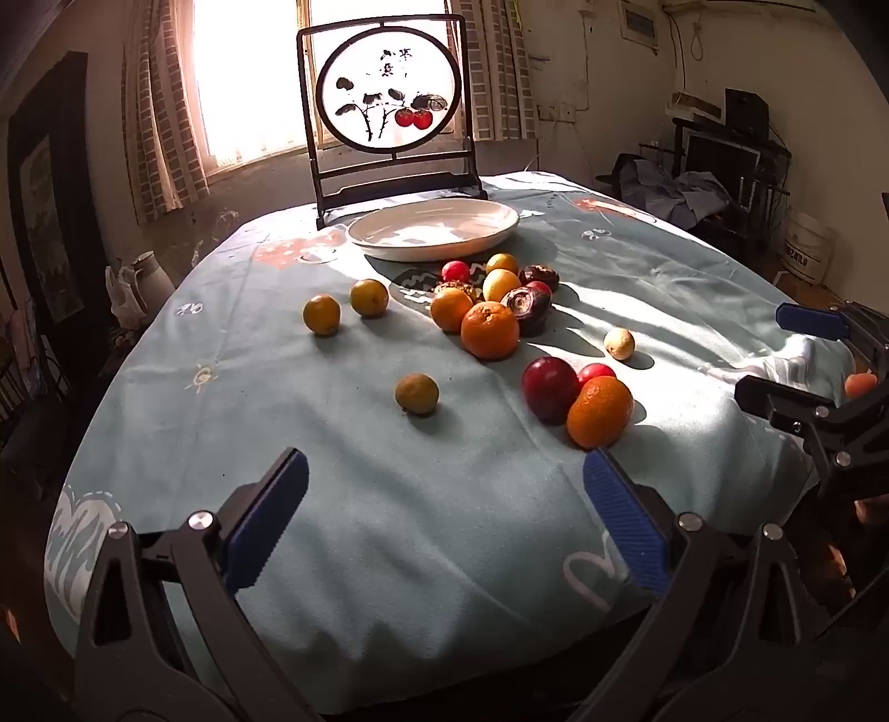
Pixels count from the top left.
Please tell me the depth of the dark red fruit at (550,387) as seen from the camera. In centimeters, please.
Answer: About 20.2 cm from the camera.
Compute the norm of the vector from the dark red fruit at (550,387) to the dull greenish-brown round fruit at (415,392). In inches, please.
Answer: 3.4 in
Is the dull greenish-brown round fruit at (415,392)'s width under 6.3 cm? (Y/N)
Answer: Y
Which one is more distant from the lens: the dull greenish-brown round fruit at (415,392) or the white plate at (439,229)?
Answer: My answer is the white plate.
